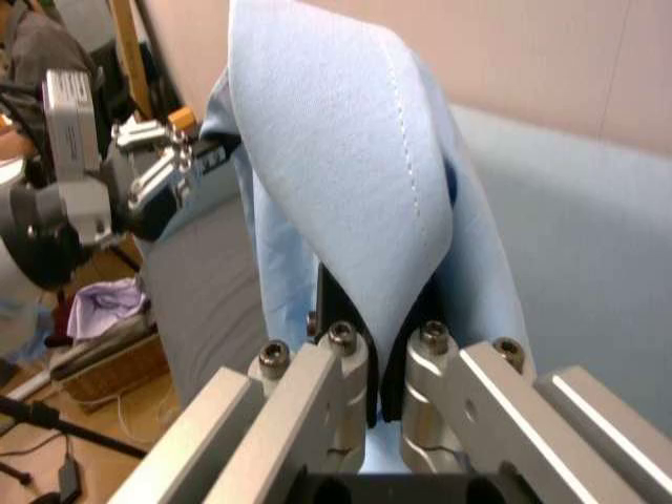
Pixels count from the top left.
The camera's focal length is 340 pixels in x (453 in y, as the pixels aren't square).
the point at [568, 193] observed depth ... 21.0 inches
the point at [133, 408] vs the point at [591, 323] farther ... The point at [133, 408]
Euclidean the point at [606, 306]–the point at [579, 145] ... 8.0 inches
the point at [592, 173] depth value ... 20.5 inches
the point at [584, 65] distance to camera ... 21.6 inches
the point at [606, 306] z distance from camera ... 20.7 inches
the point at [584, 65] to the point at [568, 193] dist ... 6.5 inches
